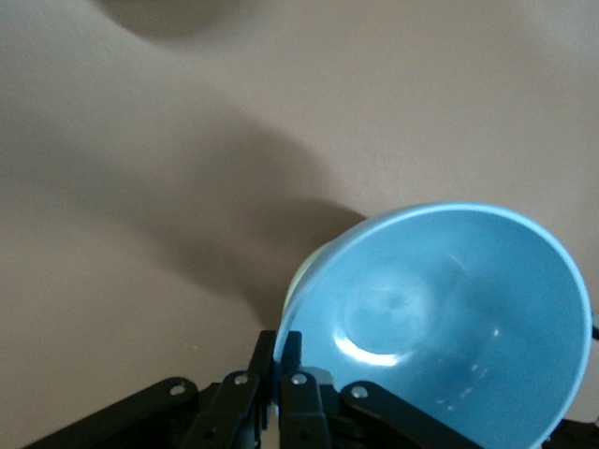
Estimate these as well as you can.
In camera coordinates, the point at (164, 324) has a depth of 0.304 m.
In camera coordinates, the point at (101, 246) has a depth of 0.278 m.
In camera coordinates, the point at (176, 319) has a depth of 0.304 m.
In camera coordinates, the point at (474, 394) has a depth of 0.185 m.
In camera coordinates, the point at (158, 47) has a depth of 0.247 m.
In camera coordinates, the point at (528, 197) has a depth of 0.330 m.
